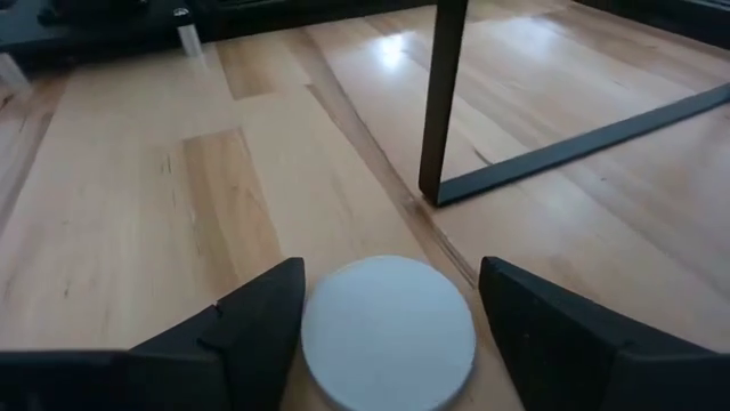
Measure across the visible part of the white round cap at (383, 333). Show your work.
Physical span ≈ 4.4 cm
Edges: (301, 333), (475, 333)
Span in the image = 475 − 301 = 174 px
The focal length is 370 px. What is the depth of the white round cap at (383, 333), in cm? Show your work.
Depth = focal length × physical span ÷ span in the image = 370 × 4.4 ÷ 174 = 9.4 cm
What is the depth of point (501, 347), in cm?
9.4
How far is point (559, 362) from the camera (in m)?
0.07
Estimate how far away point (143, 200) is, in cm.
13.6
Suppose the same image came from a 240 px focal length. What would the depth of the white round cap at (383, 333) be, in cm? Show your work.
Depth = focal length × physical span ÷ span in the image = 240 × 4.4 ÷ 174 = 6.1 cm
